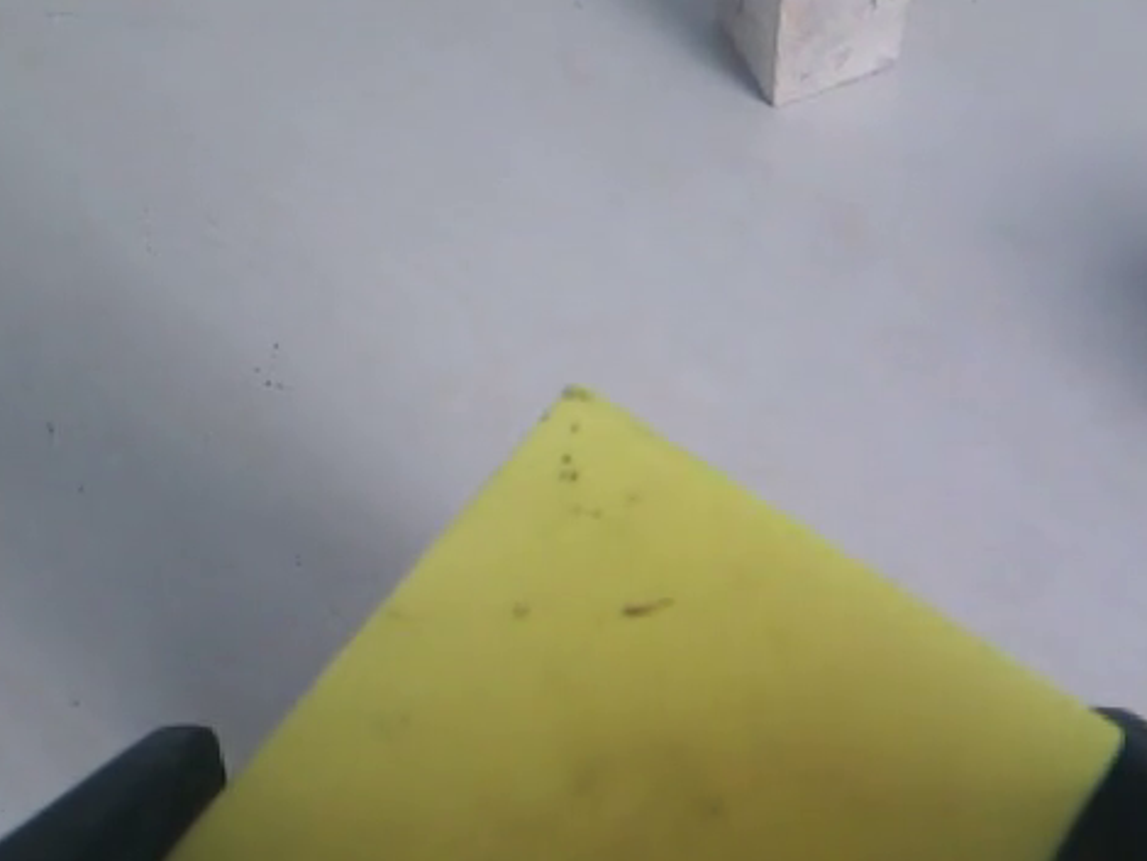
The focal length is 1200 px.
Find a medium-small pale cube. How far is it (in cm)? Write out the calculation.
Location: (816, 6)
Endpoints: (726, 19), (904, 19)
Size in the image = 904 - 726 = 178 px
Physical size ~ 4.9 cm
Distance from the camera = focal length * physical size / size in the image = 1200 * 4.9 / 178 = 33.0 cm
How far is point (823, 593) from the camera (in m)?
0.109
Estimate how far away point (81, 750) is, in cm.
26.5
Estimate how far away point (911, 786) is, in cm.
10.2
